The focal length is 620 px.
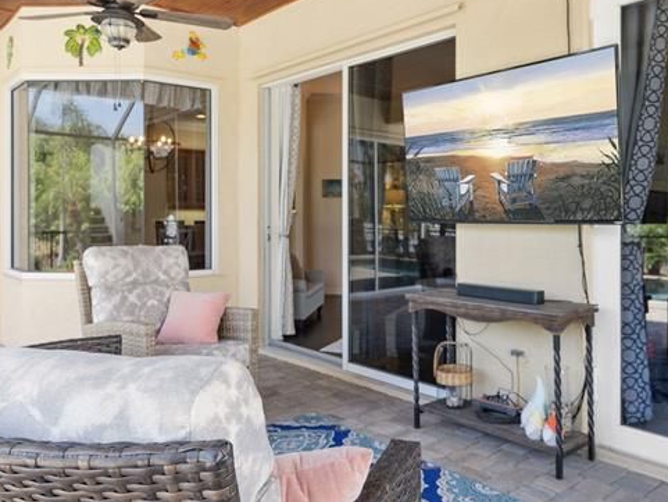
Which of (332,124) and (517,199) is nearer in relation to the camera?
(517,199)

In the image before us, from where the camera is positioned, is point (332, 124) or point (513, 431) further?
point (332, 124)

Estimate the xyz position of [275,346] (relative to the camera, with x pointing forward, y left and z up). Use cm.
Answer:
(583, 50, -86)

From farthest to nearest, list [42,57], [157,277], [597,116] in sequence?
[42,57], [157,277], [597,116]

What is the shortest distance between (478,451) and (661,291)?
1.25 m

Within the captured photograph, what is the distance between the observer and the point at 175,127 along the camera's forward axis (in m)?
5.84

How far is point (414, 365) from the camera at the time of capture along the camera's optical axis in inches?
146

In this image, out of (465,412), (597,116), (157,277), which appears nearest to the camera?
(597,116)

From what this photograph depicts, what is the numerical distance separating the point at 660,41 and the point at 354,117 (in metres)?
2.50

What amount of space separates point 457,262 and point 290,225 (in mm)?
2274

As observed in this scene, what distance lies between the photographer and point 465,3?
145 inches

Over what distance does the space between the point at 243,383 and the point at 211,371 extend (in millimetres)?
51

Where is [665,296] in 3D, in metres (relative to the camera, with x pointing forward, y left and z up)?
(2.94, -1.64, -0.22)

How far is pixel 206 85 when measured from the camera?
588 centimetres

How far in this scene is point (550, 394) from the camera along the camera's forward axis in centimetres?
333

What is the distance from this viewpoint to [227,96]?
5.96 m

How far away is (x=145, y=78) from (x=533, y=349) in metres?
4.14

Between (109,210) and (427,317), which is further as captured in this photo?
(109,210)

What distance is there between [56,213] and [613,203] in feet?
16.0

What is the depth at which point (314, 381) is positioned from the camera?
4.80 m

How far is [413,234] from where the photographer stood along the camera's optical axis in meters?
4.41

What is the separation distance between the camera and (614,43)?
2.95 m

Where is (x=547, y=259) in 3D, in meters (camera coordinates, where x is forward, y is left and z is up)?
(3.35, -1.19, -0.04)
